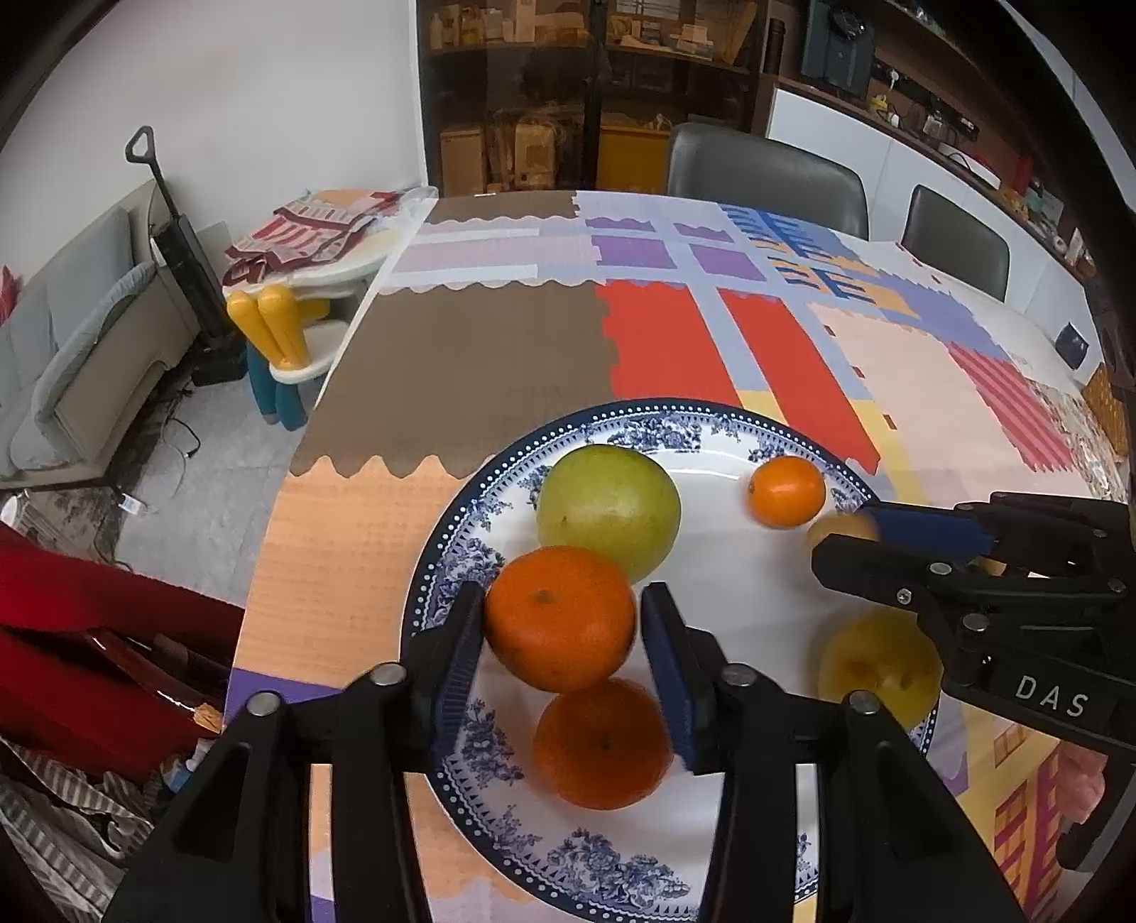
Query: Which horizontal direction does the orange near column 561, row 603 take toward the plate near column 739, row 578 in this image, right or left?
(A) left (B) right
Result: (B) right
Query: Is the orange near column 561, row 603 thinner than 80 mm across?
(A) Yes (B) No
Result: (A) Yes
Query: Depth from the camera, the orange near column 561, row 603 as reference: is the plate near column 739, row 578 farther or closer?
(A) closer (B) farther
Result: (B) farther
